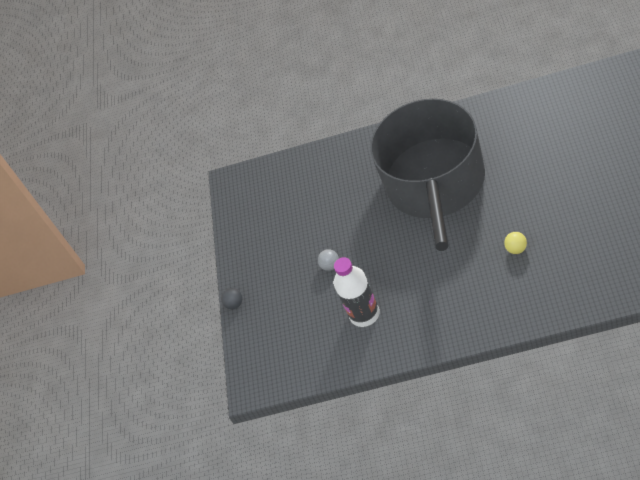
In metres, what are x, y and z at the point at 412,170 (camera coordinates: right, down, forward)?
(0.180, -0.135, 2.232)

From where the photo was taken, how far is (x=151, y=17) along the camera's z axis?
4.154 meters

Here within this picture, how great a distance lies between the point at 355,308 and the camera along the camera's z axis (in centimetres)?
200.9

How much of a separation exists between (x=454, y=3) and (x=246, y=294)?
191.5 cm

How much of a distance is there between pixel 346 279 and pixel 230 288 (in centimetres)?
28.3

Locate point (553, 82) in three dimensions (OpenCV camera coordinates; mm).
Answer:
(461, -311, 2271)

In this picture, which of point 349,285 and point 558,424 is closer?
point 349,285

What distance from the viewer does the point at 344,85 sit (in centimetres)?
368.8

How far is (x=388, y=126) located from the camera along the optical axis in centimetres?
219.6

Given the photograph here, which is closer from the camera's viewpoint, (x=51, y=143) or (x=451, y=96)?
(x=451, y=96)

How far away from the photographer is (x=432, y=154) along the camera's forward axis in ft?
7.355

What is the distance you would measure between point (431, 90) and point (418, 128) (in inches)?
53.79

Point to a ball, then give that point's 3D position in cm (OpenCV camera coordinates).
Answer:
[327,259], at (1.4, 3.6, 212.0)

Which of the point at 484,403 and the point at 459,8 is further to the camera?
the point at 459,8

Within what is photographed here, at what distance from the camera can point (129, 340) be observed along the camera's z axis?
10.897 feet

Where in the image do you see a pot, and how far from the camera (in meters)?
(426,154), 2.246 meters

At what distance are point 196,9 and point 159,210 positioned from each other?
90.2 centimetres

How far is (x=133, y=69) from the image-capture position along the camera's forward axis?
401.4cm

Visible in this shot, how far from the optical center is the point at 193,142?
3.723 metres
